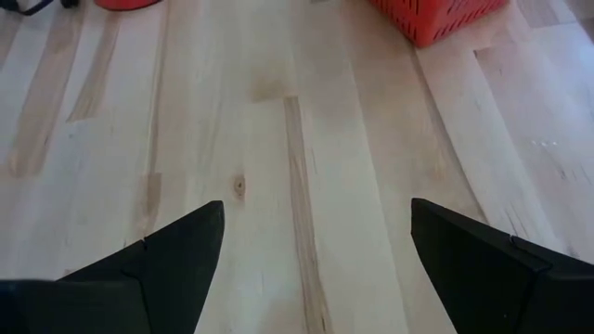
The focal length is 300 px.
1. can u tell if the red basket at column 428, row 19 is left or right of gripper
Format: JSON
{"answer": "right"}
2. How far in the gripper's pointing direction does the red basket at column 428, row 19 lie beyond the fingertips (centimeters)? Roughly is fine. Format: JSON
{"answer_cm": 12}
